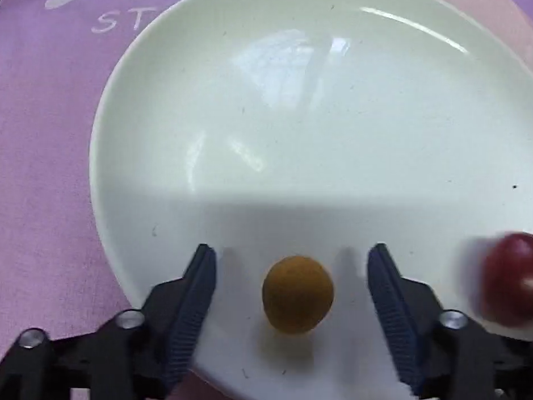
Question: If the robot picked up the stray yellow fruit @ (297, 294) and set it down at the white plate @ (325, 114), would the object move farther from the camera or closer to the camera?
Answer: Farther.

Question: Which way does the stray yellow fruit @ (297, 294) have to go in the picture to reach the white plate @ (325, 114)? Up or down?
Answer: Up.

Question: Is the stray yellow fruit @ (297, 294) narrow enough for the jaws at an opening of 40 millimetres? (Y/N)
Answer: Y.

